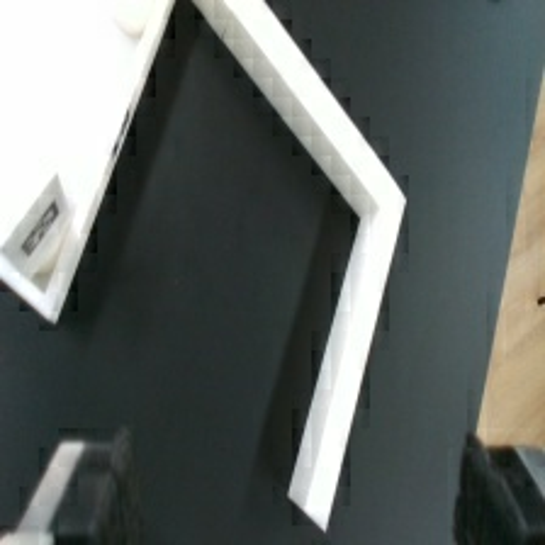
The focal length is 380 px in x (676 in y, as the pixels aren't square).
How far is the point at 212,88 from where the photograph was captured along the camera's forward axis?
30.7 centimetres

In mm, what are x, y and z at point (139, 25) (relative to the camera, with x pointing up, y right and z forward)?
(98, -98, 278)

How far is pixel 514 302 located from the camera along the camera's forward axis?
5.318 feet

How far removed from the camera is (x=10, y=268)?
0.221m

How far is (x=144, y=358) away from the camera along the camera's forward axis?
10.82 inches

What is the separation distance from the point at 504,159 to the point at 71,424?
442 mm

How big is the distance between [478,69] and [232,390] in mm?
331

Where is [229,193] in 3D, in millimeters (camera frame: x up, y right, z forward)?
(34, -37, 306)

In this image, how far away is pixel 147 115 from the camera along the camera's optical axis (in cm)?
28.6

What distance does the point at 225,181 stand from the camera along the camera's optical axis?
305 millimetres

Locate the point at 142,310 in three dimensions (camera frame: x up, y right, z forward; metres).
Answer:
(-0.017, -0.096, 0.276)

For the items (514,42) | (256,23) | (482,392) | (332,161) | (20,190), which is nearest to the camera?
(20,190)

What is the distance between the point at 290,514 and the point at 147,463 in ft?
0.373

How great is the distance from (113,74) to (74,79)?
0.083ft

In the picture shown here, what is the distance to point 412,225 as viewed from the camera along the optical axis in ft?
1.222

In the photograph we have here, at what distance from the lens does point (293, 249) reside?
0.324 metres

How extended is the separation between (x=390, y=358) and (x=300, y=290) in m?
0.096

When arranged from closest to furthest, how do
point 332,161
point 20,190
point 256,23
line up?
point 20,190
point 256,23
point 332,161

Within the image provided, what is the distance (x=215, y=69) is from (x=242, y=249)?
0.275 feet

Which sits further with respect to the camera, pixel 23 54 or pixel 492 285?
pixel 492 285

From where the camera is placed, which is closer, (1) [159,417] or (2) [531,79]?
(1) [159,417]

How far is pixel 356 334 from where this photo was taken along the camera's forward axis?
0.305m

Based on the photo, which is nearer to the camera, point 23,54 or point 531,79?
point 23,54
